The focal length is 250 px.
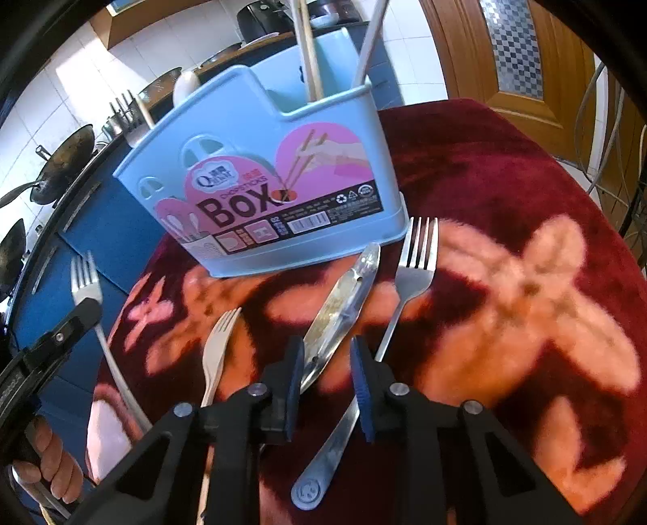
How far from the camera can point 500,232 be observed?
0.447ft

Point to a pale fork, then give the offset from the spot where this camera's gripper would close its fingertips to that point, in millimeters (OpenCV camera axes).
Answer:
(216, 351), offset (-76, 13, 26)

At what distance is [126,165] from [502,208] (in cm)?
27.8

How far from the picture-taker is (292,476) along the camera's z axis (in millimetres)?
95

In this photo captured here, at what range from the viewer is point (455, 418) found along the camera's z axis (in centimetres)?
6.5

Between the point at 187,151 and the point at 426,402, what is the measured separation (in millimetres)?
167

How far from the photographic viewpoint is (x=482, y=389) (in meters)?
0.088

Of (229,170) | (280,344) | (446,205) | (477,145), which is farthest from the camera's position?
(477,145)

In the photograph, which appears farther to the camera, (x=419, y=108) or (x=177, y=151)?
(x=419, y=108)

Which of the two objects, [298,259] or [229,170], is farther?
[298,259]

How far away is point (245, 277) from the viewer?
20.1 cm

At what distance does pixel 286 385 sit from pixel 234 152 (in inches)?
4.63

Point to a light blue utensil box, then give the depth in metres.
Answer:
[279, 178], 0.130 metres

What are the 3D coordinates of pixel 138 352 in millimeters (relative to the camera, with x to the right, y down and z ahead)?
(-195, 76, 198)

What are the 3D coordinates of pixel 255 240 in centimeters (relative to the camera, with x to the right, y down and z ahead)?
(-5.0, -2.9, 17.3)

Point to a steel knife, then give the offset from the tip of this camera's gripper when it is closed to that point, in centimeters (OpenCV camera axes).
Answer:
(343, 299), offset (1.0, -2.5, 1.7)

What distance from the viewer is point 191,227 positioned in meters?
0.167

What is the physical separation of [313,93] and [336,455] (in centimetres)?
20.5

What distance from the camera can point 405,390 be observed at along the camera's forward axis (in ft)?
0.252

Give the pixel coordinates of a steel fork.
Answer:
(87, 283)

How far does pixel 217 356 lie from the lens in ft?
0.501
